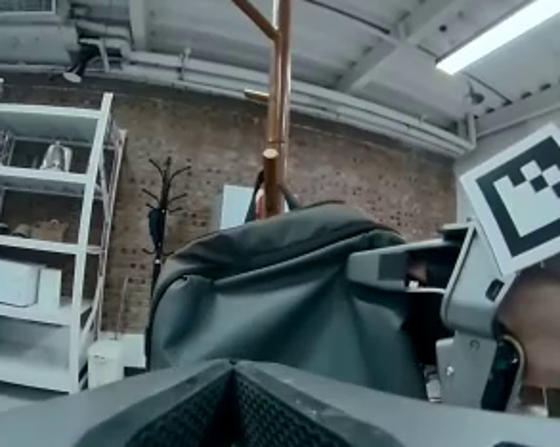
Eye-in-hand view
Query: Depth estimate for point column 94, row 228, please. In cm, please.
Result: about 189.2 centimetres
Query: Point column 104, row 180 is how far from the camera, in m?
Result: about 1.642 metres
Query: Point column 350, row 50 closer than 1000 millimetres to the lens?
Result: no
